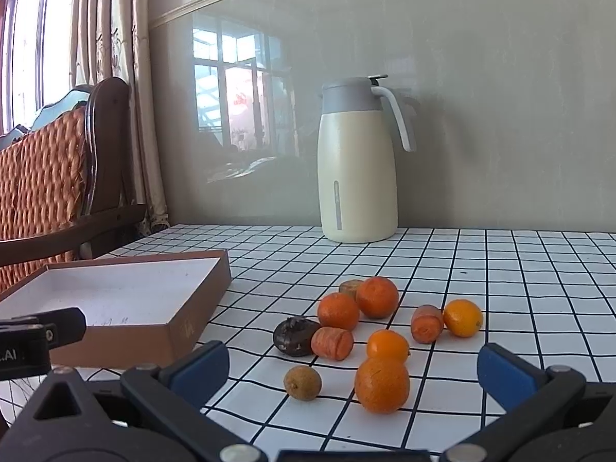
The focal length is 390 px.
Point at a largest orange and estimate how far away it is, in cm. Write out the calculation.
Position in the image: (382, 380)
Edge pixels: (354, 385), (409, 385)
Size in the image = 409 - 354 = 55 px
Real size: about 3.7 cm
Distance = focal length * real size / size in the image = 390 * 3.7 / 55 = 26.2 cm
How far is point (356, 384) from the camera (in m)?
0.25
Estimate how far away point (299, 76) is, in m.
0.71
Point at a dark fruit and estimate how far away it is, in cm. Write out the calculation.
Position in the image: (293, 333)
Edge pixels: (288, 355), (300, 316)
Size in the image = sqrt((300 - 288)^2 + (355 - 316)^2) = 41 px
Real size: about 3.4 cm
Distance = focal length * real size / size in the image = 390 * 3.4 / 41 = 32.3 cm
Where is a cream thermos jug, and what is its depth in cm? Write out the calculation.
Position in the image: (356, 161)
Edge pixels: (365, 77), (365, 242)
Size in the image = 242 - 77 = 165 px
Real size: about 26.8 cm
Distance = focal length * real size / size in the image = 390 * 26.8 / 165 = 63.3 cm
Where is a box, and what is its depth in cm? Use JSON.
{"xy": [147, 308], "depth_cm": 41.9}
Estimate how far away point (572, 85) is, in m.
0.56
